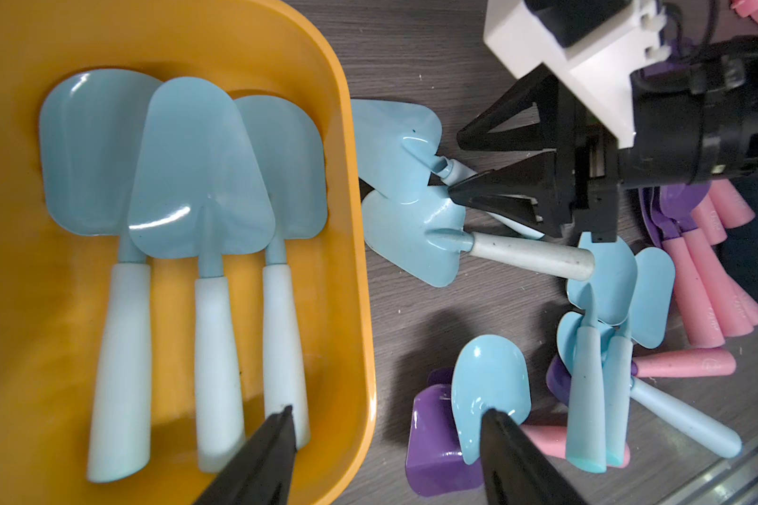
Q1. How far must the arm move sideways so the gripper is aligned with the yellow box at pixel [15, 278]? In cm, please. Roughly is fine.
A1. 16 centimetres left

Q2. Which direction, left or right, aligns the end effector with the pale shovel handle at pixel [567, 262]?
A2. Right

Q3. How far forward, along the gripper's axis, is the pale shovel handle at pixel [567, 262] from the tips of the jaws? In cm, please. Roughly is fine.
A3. About 16 centimetres

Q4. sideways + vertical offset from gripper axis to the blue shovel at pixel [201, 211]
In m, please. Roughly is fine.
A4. 0.10 metres left; 0.03 metres up

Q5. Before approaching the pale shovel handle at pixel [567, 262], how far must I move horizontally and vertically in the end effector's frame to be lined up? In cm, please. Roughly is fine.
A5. 15 centimetres right; 3 centimetres down

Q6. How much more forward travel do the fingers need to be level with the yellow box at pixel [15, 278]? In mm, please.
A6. About 58 millimetres

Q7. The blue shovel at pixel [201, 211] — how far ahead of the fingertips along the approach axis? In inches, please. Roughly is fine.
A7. About 4 inches

